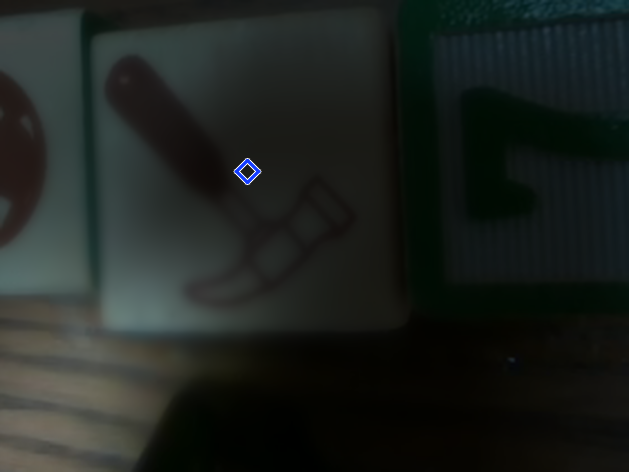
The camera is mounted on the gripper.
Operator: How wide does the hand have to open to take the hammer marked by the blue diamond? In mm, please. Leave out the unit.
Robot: 29
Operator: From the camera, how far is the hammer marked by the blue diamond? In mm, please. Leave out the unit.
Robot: 69
